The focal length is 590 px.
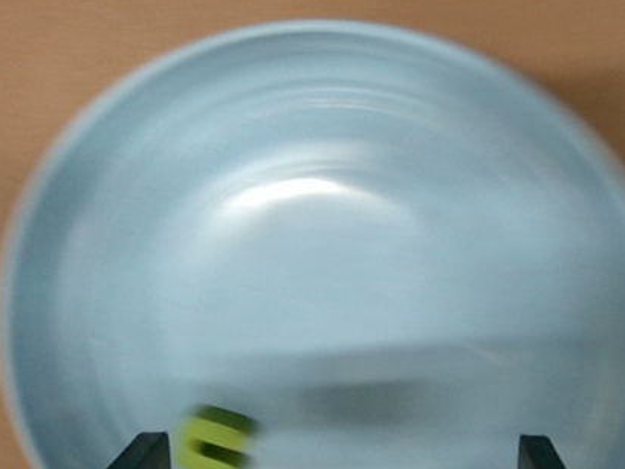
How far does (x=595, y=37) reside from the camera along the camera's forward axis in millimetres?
162

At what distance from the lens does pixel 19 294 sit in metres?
0.187

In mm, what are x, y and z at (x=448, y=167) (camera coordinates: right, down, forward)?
(40, -20, 172)

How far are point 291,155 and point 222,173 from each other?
2.2cm

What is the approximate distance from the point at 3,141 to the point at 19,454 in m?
0.116

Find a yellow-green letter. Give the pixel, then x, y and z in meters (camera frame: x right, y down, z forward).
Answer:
(219, 442), at (-0.031, 0.069, 0.200)

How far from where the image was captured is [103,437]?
0.209 meters

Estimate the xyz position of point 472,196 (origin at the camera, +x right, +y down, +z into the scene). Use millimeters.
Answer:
(48, -11, 173)

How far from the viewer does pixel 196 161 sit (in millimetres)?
185

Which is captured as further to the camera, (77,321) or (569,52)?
(77,321)

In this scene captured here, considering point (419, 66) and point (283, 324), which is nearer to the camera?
point (419, 66)

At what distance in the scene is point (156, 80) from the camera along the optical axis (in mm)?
164

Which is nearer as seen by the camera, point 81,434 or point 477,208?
point 477,208

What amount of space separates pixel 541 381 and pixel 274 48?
12.8 centimetres

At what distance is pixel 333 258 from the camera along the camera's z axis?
186 mm

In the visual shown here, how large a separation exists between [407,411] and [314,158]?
0.289ft

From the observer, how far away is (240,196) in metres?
0.188

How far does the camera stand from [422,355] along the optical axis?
187mm
